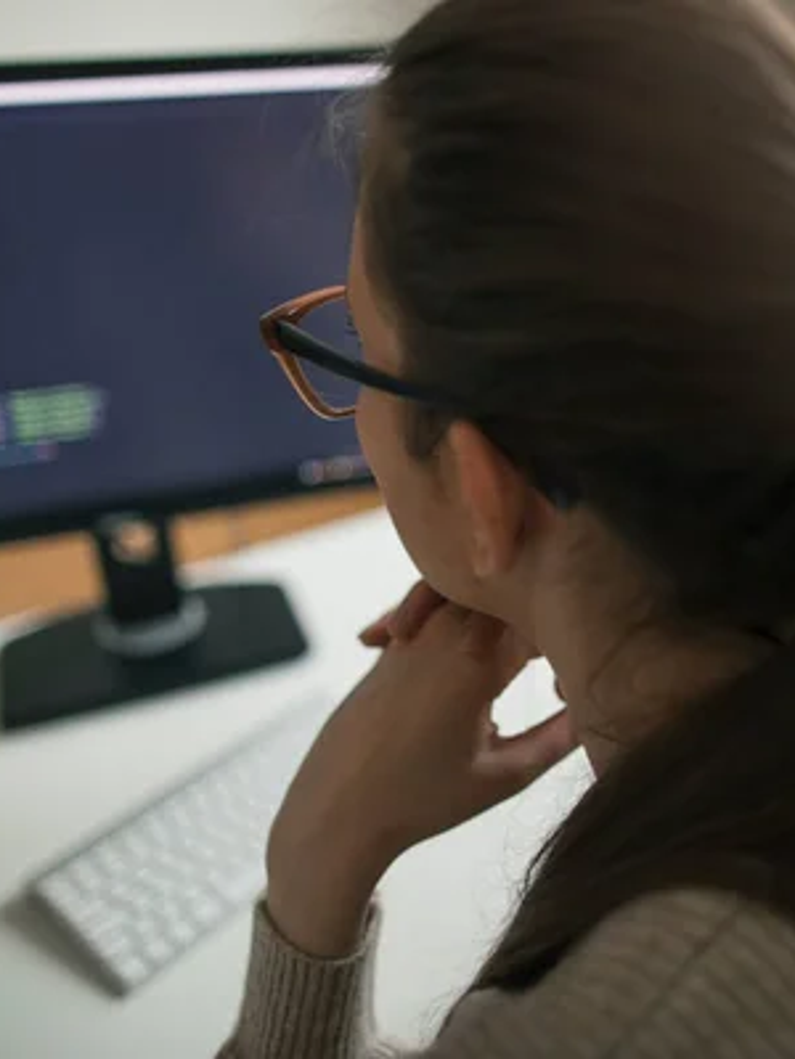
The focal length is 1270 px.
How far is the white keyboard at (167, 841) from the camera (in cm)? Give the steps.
Opposite edges: (32, 899), (332, 700)
Real size ≈ 23.0 cm
Size in pixels = √((332 - 32)² + (899 - 700)²) = 360 px
Depth = focal length × real size / size in pixels = 1270 × 23.0 / 360 = 81.1 cm
